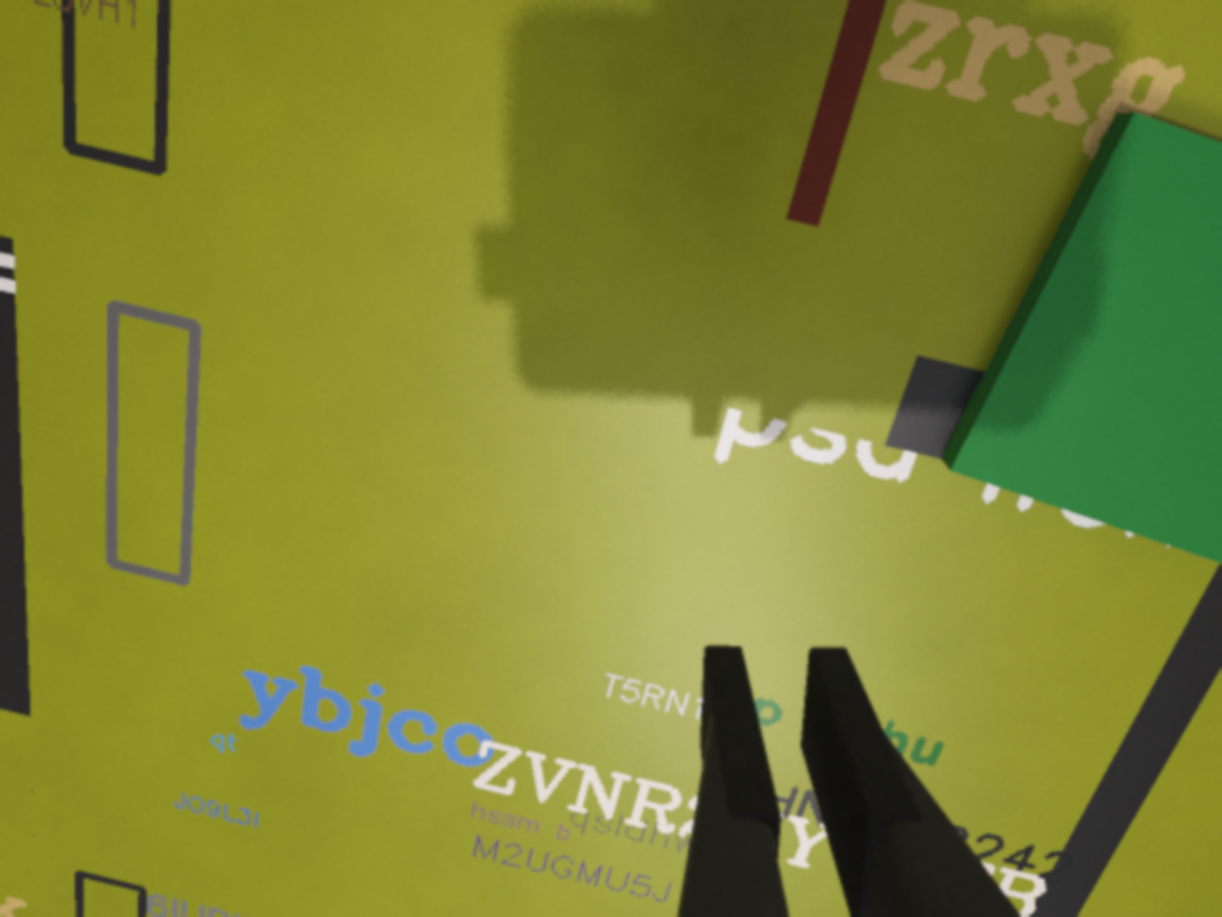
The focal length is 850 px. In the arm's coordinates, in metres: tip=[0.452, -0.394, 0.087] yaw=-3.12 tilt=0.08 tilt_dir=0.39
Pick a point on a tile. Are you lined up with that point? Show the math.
Tile: at (1117, 350)
Where the gripper would land: (742, 480)
Offset right in the image ≈ 0.071 m
Offset up in the image ≈ 0.033 m
Image right, in the arm's axes = (cos(yaw), sin(yaw)) = (cos(-3.12), sin(-3.12)) = (-1.000, -0.022)
Image up, in the arm's axes = (-sin(yaw), cos(yaw)) = (0.022, -1.000)
Move = offset right · image right + offset up · image up = 0.071 · (-1.000, -0.022) + 0.033 · (0.022, -1.000) = (-0.070, -0.035) m
Goal = tip + move = (0.452, -0.394) + (-0.070, -0.035) = (0.382, -0.429) m
Length of the move = √((-0.070)² + (-0.035)²) = 0.078 m
Lined up (within 0.02 m)? 0.078 ≥ 0.02, so no
